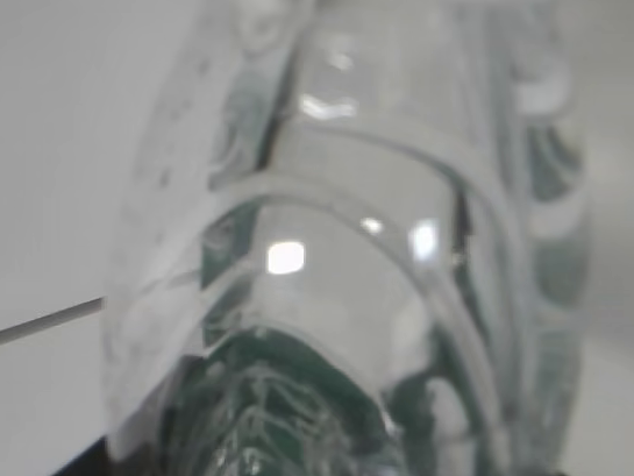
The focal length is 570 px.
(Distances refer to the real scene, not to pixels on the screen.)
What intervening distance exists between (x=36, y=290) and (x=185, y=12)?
0.607ft

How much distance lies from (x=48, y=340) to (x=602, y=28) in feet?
1.009

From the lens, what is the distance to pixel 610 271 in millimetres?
239

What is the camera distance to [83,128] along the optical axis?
1.052 feet

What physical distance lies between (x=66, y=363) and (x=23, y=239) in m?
0.076

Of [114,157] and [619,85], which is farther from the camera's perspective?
[114,157]

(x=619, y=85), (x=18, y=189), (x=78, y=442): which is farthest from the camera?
(x=78, y=442)

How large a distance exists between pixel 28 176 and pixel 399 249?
20.1cm

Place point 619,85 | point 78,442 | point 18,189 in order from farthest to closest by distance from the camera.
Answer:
point 78,442 > point 18,189 > point 619,85

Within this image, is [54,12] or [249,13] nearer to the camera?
[54,12]

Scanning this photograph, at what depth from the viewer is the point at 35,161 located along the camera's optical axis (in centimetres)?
30.8

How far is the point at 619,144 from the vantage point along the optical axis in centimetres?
22.1

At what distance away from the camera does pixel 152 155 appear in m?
0.334

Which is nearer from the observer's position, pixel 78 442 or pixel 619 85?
pixel 619 85

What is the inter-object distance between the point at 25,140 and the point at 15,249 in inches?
2.31

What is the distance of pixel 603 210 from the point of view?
0.234 metres

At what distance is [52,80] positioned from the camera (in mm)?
310

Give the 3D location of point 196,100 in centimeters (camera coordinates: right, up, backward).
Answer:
(-7.3, 8.2, -34.2)

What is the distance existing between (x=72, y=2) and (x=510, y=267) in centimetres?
26.8

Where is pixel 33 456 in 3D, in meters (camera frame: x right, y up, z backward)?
(-0.161, -0.124, -0.326)

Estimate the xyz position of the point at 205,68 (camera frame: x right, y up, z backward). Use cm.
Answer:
(-6.8, 10.3, -34.5)

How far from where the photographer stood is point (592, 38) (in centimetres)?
21.8

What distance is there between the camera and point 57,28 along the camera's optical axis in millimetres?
309
